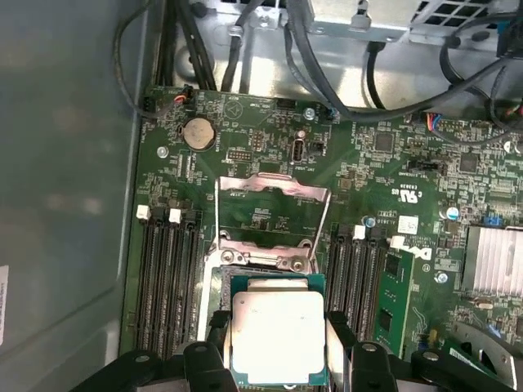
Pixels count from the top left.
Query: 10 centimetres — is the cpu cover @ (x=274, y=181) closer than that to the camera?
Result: No
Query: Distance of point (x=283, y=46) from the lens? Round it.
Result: 23 centimetres
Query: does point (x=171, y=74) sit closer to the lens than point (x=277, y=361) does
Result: No
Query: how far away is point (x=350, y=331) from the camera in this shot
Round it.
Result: 13 centimetres
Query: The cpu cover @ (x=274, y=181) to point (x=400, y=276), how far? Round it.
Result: 10 centimetres
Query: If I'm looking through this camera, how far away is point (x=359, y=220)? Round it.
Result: 22 centimetres
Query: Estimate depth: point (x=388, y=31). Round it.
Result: 14 centimetres
